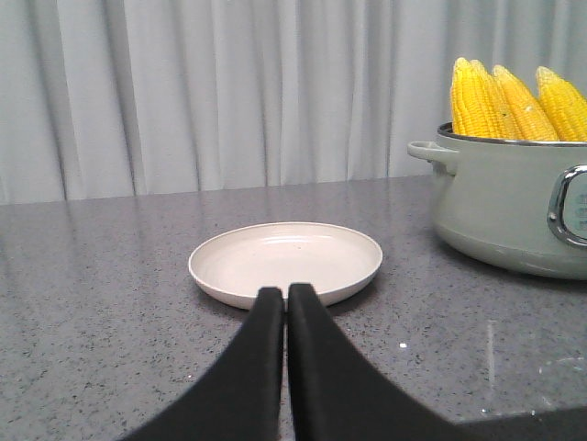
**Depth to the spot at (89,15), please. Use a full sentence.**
From the lens, the spot at (89,15) is about 77.0 cm away.

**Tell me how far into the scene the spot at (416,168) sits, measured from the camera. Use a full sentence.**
The distance from the camera to the spot at (416,168) is 91.2 cm.

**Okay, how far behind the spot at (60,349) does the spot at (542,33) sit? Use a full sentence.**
The depth gap between the spot at (60,349) and the farther spot at (542,33) is 49.9 cm.

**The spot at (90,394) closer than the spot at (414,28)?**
Yes.

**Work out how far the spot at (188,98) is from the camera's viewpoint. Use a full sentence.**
As far as I can tell, the spot at (188,98) is 83.8 cm from the camera.

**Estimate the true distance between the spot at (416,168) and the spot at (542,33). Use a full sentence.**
The spot at (416,168) and the spot at (542,33) are 33.8 cm apart.

